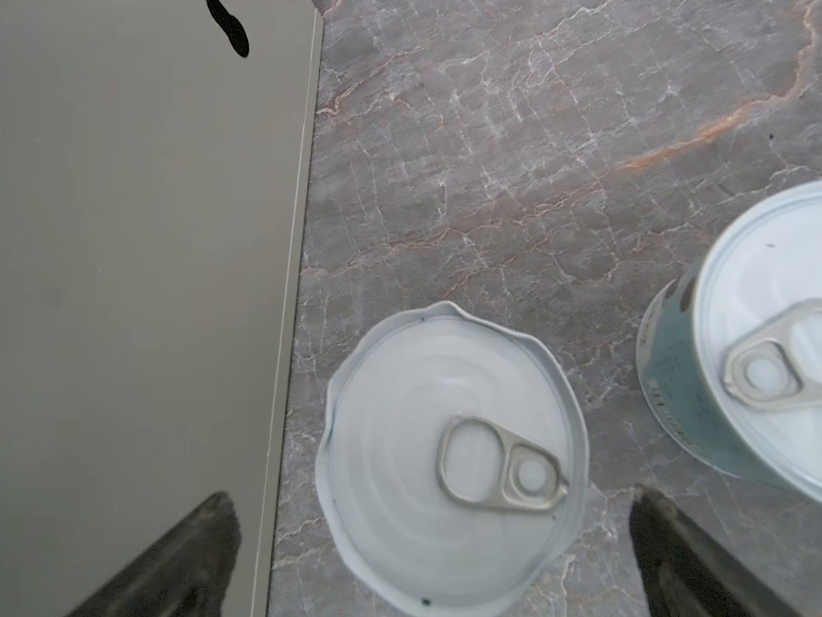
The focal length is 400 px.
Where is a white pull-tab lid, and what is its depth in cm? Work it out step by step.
Position in the image: (451, 460)
Edge pixels: (322, 443), (586, 483)
Apparent span = sqrt((586 - 322)^2 + (483 - 443)^2) = 267 px
True span: about 7.2 cm
Distance = focal length * true span / apparent span = 400 * 7.2 / 267 = 10.8 cm
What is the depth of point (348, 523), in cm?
11.0
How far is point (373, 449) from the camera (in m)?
0.113
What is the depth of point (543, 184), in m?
0.185
